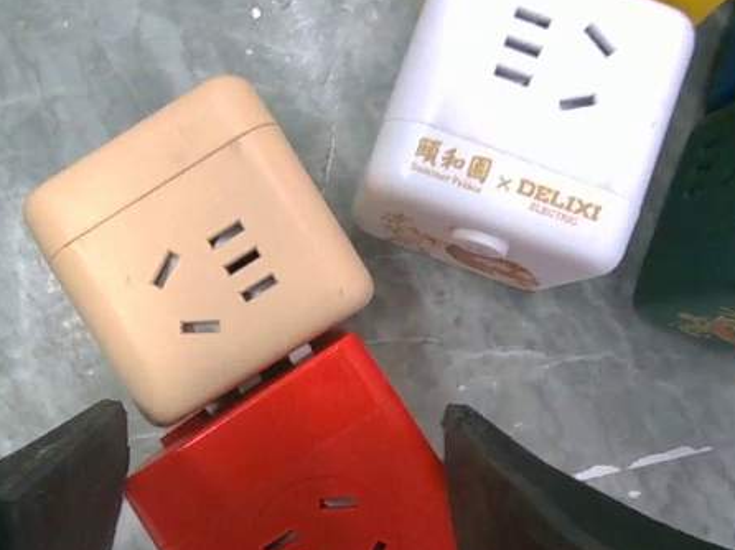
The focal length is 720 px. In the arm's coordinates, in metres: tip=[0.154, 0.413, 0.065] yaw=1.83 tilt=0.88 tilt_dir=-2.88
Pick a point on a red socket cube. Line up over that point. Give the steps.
Red socket cube: pixel (300, 531)
Spot straight below the gripper: (283, 419)
Offset right in the image ≈ 0.003 m
Offset up in the image ≈ -0.023 m
Image right, in the arm's axes = (cos(yaw), sin(yaw)) = (cos(1.83), sin(1.83)) = (-0.256, 0.967)
Image up, in the arm's axes = (-sin(yaw), cos(yaw)) = (-0.967, -0.256)
Move = offset right * image right + offset up * image up = 0.003 * (-0.256, 0.967) + (-0.023) * (-0.967, -0.256) = (0.021, 0.009) m
Target = tip + move = (0.154, 0.413) + (0.021, 0.009) = (0.175, 0.422) m
Distance to move = sqrt(0.021^2 + 0.009^2) = 0.023 m
Lined up already (within 0.02 m)? 0.023 >= 0.02, so no
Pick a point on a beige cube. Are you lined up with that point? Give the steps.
Beige cube: pixel (196, 242)
Spot straight below the gripper: (283, 419)
Offset right in the image ≈ -0.017 m
Offset up in the image ≈ 0.036 m
Image right, in the arm's axes = (cos(yaw), sin(yaw)) = (cos(1.83), sin(1.83)) = (-0.256, 0.967)
Image up, in the arm's axes = (-sin(yaw), cos(yaw)) = (-0.967, -0.256)
Move = offset right * image right + offset up * image up = -0.017 * (-0.256, 0.967) + 0.036 * (-0.967, -0.256) = (-0.030, -0.026) m
Target = tip + move = (0.154, 0.413) + (-0.030, -0.026) = (0.124, 0.387) m
Distance to move = sqrt((-0.030)^2 + (-0.026)^2) = 0.040 m
Lined up (within 0.02 m)? 0.040 >= 0.02, so no
